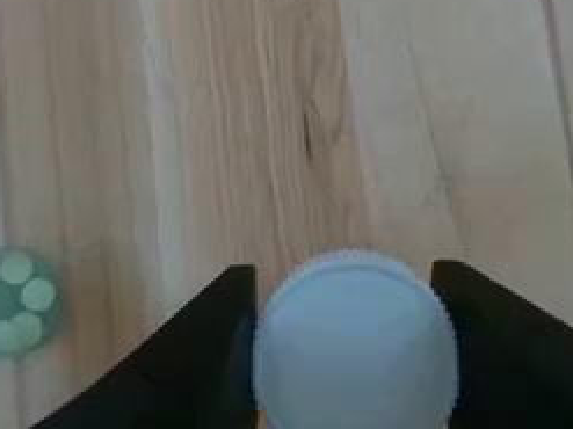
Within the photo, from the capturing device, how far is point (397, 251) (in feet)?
0.52

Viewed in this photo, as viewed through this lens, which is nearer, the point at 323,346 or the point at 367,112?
the point at 323,346

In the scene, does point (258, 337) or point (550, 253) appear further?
point (550, 253)

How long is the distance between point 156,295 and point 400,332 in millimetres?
77

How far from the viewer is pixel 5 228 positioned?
0.530 feet

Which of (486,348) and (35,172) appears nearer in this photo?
(486,348)

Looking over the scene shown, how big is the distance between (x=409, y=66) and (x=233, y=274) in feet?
0.26

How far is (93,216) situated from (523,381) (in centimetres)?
10.8

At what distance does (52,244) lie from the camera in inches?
6.33

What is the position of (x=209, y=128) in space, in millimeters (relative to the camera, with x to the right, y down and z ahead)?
(-17, -19, 162)

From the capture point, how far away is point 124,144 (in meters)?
0.16

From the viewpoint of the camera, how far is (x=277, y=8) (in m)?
0.16

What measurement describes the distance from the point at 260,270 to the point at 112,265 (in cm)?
3.2

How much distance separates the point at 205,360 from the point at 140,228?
0.09 meters

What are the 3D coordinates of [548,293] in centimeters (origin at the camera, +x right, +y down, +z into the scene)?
(5.3, 1.6, 15.6)

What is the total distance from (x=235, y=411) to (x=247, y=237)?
0.268ft

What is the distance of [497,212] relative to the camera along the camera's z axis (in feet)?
0.52

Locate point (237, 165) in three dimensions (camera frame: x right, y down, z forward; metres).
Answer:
(-0.010, -0.011, 0.161)

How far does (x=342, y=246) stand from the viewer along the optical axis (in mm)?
158

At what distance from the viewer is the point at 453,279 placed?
0.327 ft

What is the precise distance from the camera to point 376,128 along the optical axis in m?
0.16
